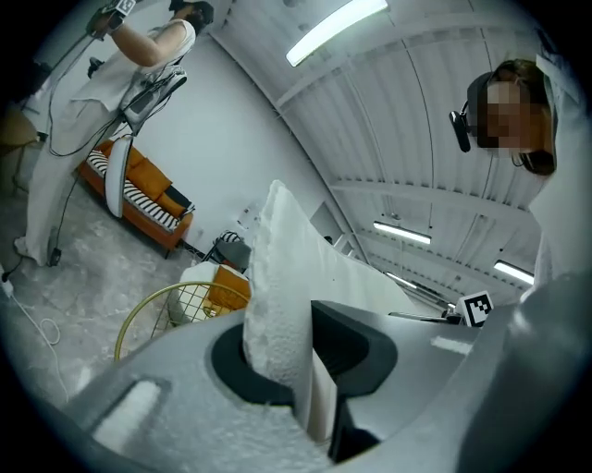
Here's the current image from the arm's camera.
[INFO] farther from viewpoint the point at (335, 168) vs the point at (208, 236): The point at (335, 168)
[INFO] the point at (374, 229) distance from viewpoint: 3.67 metres
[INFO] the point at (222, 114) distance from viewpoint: 1.60 metres
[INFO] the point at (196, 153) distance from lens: 1.61 metres
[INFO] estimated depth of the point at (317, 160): 2.66 metres
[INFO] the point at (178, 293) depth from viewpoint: 0.81 metres
